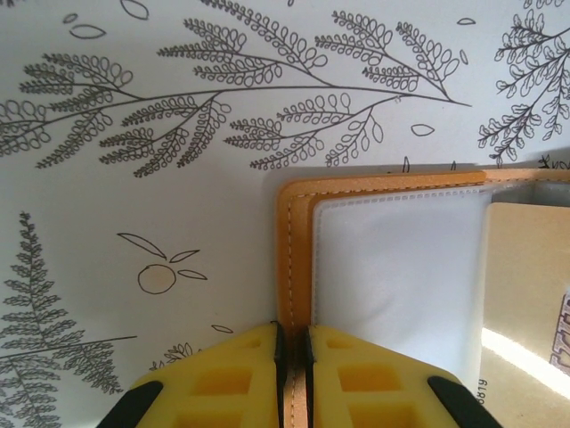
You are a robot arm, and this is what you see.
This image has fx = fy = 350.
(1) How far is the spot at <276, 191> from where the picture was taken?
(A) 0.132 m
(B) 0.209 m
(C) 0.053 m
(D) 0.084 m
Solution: (D)
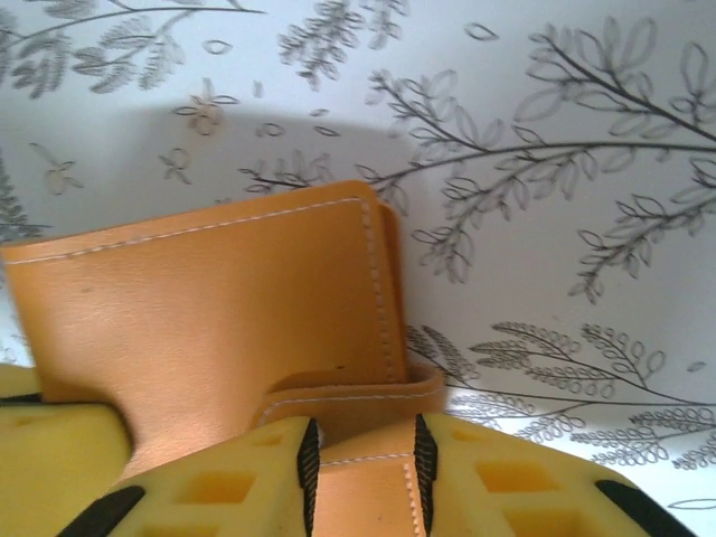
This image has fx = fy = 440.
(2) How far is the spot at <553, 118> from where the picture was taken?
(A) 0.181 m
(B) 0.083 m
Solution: (B)
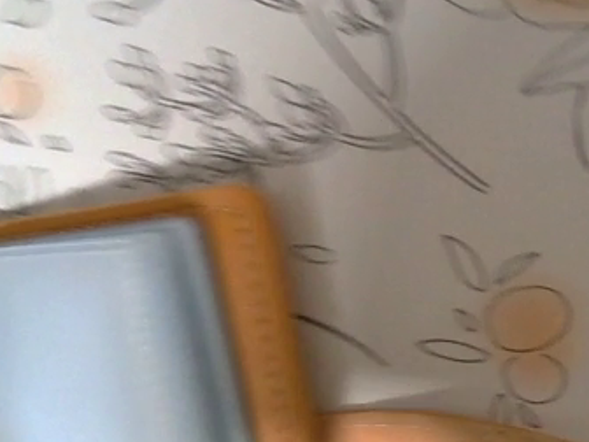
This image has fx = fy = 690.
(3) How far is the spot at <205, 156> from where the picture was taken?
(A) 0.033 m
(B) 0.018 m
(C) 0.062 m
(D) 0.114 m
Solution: (D)
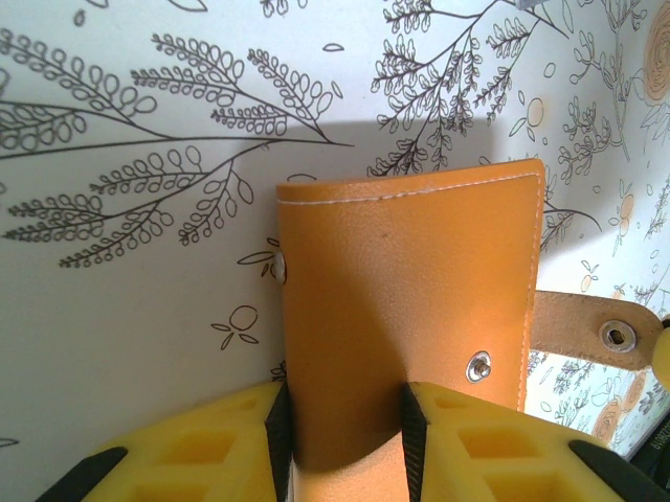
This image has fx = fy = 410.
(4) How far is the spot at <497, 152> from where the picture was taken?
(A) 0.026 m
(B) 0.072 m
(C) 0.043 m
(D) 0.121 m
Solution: (D)
